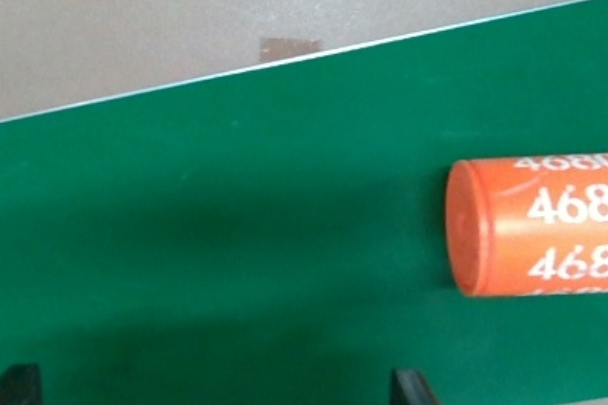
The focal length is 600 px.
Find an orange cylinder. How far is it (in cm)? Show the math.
Location: (596, 223)
Edges: (594, 153), (599, 291)
Span in pixels = √((599 − 594)² + (291 − 153)²) = 138 px
Actual span ≈ 4.3 cm
Depth = focal length × actual span / span in pixels = 600 × 4.3 / 138 = 18.7 cm
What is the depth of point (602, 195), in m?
0.178
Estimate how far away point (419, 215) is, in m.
0.217
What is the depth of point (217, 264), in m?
0.224
